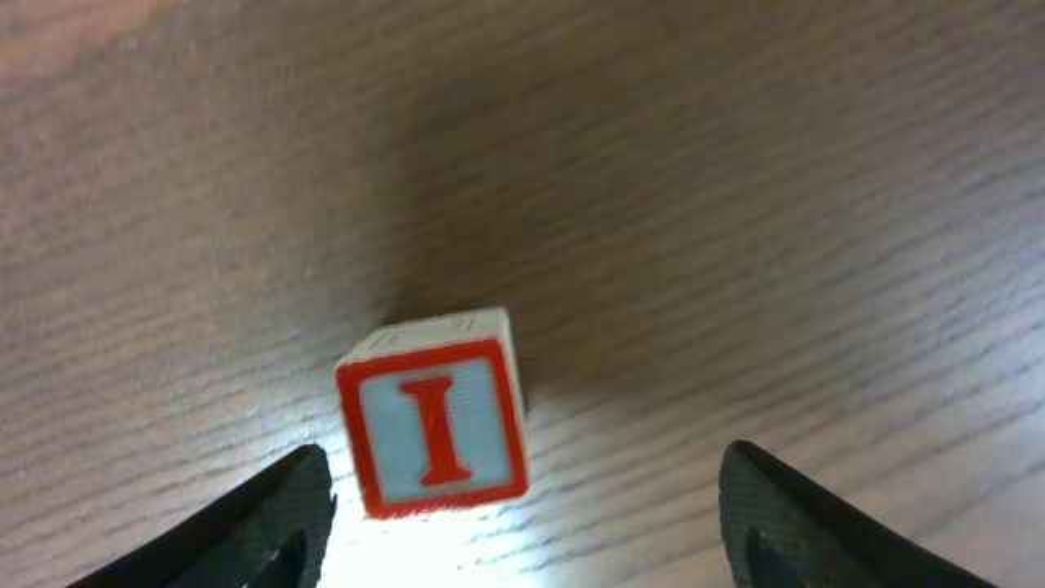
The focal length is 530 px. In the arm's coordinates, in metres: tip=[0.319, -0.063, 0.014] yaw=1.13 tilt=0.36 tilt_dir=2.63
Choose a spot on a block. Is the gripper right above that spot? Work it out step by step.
Block: pixel (426, 376)
Spot straight below the gripper: (516, 486)
Offset right in the image ≈ -0.015 m
Offset up in the image ≈ 0.020 m
Image right, in the arm's axes = (cos(yaw), sin(yaw)) = (cos(1.13), sin(1.13)) = (0.427, 0.904)
Image up, in the arm's axes = (-sin(yaw), cos(yaw)) = (-0.904, 0.427)
Move = offset right · image right + offset up · image up = -0.015 · (0.427, 0.904) + 0.020 · (-0.904, 0.427) = (-0.024, -0.005) m
New position = tip + move = (0.319, -0.063) + (-0.024, -0.005) = (0.295, -0.068) m
Length of the move = √((-0.024)² + (-0.005)²) = 0.025 m
Lined up (within 0.02 m)? 0.025 ≥ 0.02, so no
